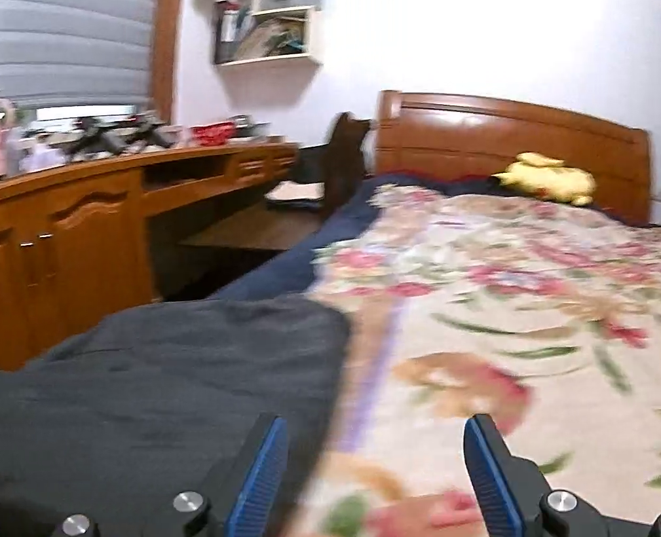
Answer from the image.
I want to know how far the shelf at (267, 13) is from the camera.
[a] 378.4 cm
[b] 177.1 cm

b

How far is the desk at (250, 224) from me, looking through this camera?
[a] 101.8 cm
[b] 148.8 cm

b

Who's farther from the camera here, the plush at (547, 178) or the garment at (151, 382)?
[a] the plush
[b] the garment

a

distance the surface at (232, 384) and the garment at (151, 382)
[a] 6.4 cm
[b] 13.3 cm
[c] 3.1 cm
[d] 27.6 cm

a

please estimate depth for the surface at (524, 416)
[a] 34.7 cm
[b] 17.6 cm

a

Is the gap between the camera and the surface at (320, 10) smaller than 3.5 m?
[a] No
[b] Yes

b

